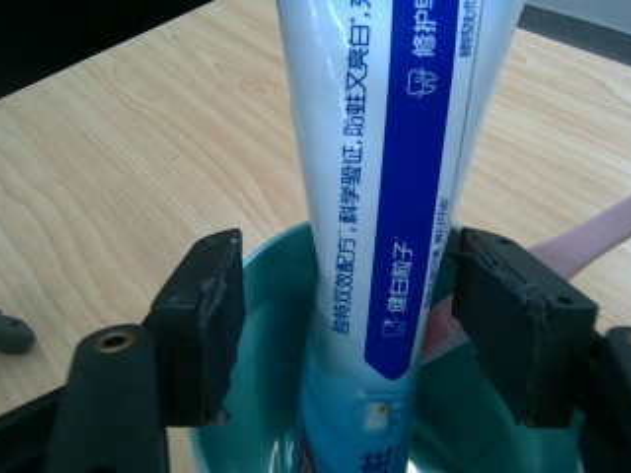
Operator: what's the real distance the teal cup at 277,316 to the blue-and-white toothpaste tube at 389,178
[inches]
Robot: 3.0 inches.
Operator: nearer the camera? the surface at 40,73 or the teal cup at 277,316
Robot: The teal cup at 277,316.
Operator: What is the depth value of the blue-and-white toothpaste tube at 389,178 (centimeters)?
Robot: 6.8 centimeters.
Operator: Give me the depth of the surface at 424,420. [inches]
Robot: 6.7 inches.
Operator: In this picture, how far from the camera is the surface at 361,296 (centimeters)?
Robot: 9.1 centimeters.
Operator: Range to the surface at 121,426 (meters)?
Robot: 0.051 meters.
